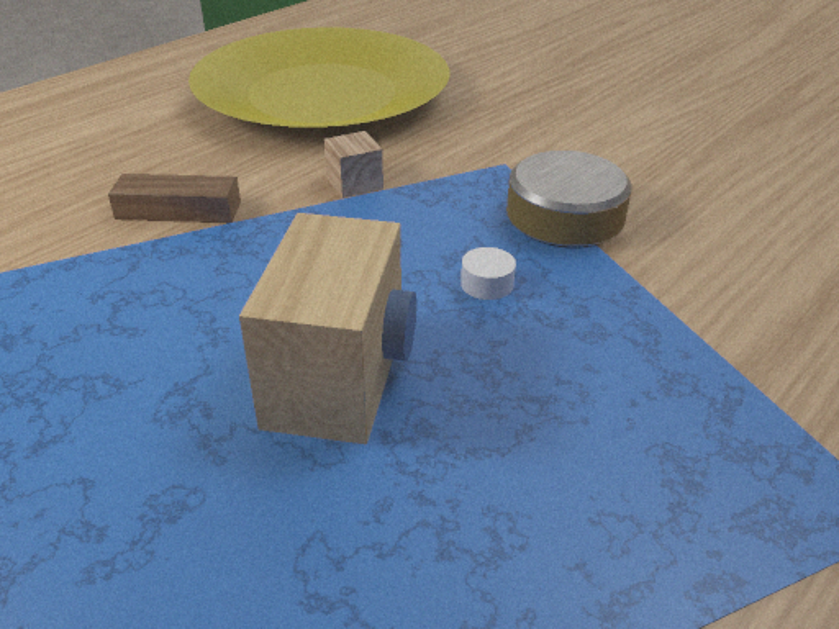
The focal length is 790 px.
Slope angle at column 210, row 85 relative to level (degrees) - 25°
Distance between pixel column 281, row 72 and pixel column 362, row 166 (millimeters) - 246 millimetres
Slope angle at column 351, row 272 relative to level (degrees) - 0°
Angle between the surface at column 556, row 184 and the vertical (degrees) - 90°
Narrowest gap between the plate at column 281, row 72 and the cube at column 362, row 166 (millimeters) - 35 millimetres
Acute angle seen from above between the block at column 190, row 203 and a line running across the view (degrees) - 2°
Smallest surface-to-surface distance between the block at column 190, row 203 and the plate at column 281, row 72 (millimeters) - 84 millimetres
